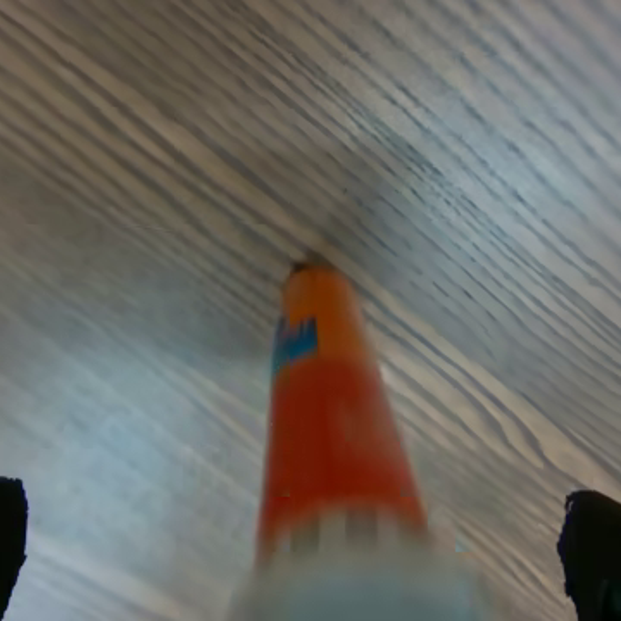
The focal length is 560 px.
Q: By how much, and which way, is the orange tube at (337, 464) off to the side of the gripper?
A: Right 0.9 cm
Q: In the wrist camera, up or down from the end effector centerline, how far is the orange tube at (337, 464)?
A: Up 0.6 cm
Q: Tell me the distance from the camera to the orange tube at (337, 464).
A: 9.7 cm
